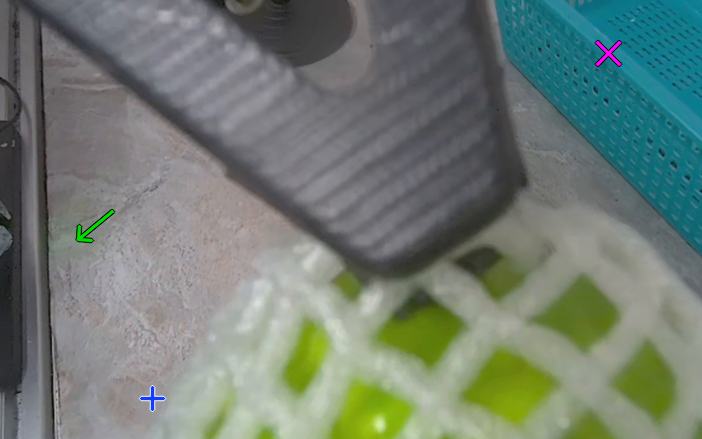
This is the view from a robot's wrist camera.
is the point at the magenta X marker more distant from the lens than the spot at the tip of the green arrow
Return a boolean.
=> false
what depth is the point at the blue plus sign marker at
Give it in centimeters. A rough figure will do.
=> 36 centimetres
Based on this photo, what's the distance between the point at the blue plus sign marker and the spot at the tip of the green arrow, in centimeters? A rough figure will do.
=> 13 centimetres
